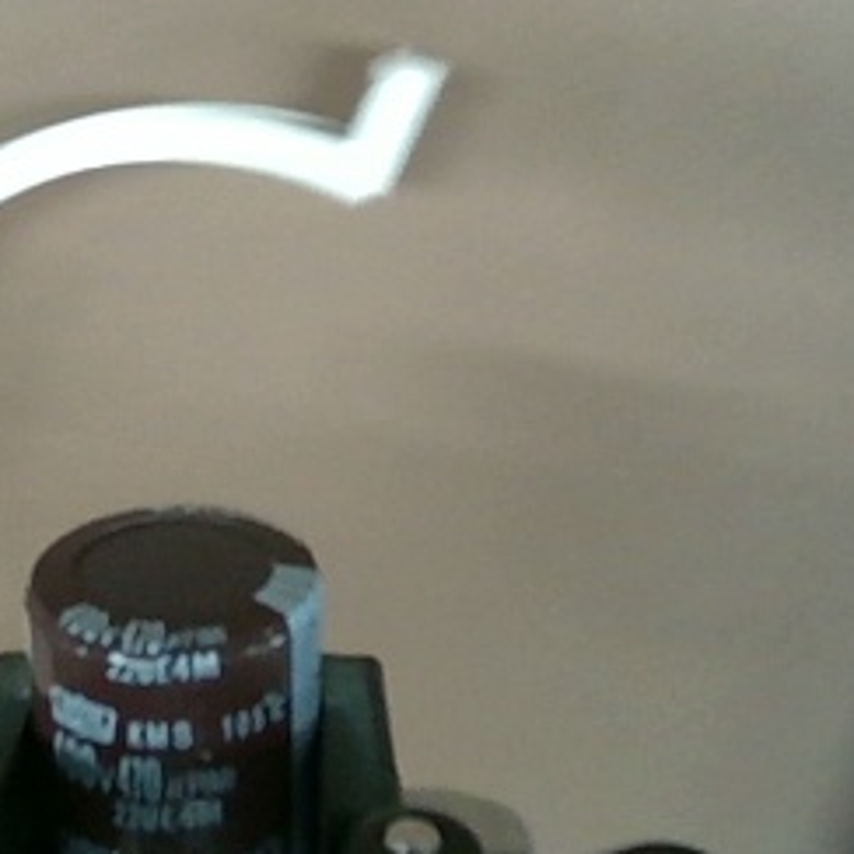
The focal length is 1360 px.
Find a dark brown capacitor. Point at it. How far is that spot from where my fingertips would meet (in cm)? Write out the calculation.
Where the fingertips would meet: at (181, 780), depth ≈ 16.4 cm
Dark brown capacitor: at (173, 764), depth ≈ 12.6 cm
Forward = object depth - fingertip depth = 12.6 - 16.4 = -3.8 cm
Right of the fingertips ≈ 0.2 cm
Down from the fingertips ≈ -1.6 cm
Total distance = √(forward² + right² + down²) = √((-3.8)² + 0.2² + (-1.6)²) = 4.1 cm
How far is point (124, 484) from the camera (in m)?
0.28
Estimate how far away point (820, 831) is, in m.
0.30
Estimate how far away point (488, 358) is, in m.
0.27
